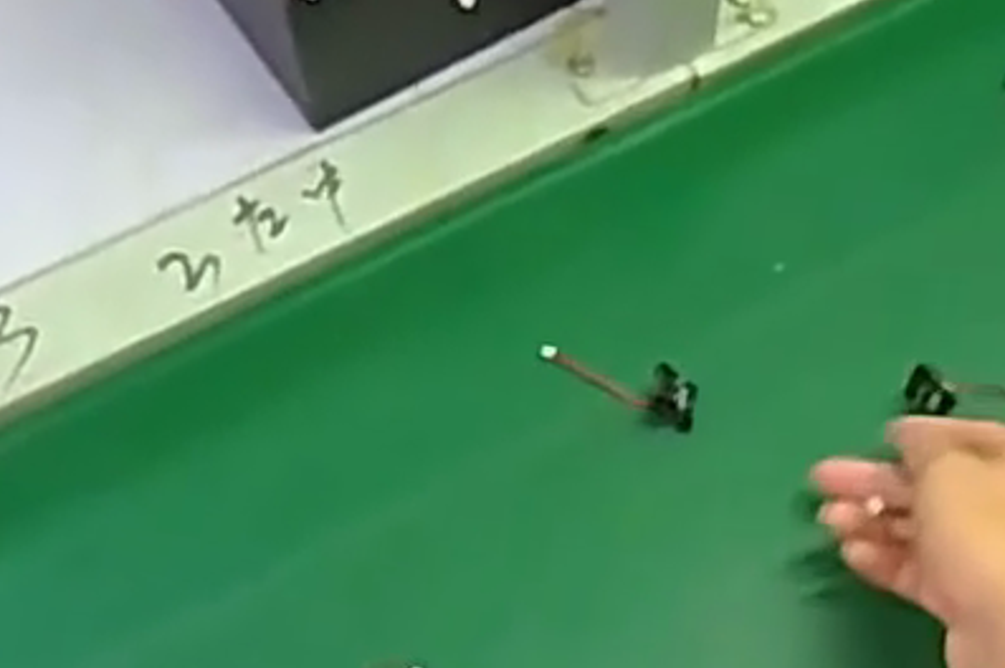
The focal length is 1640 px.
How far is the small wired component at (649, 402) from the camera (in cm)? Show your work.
Edge pixels: (542, 345), (690, 432)
Actual size ≈ 6.9 cm
Size in the image = √((690 - 542)² + (432 - 345)²) = 172 px
Distance from the camera = focal length × actual size / size in the image = 1640 × 6.9 / 172 = 65.8 cm
